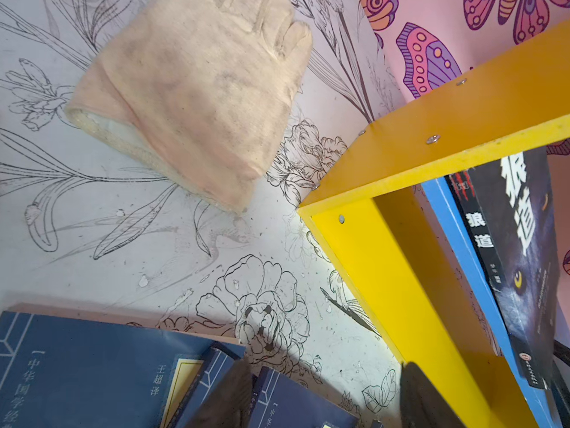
Scanning the photo from top to bottom, which of the dark book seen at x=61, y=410 or the beige glove would you reach last?
the dark book
If a function returns true when its first argument is farther from the camera, does `check(the dark book, the beige glove)` return true?
no
In a top-to-bottom list of what's in the photo, would the beige glove be placed after the dark book?
no
If the beige glove were shoved to the left across the picture, would it head toward the edge or the middle?
the edge
Is the dark book closer to the image's right edge than to its left edge?
no
Counting the dark book and the beige glove, how many lie further left in the image than the beige glove: none or one?
one
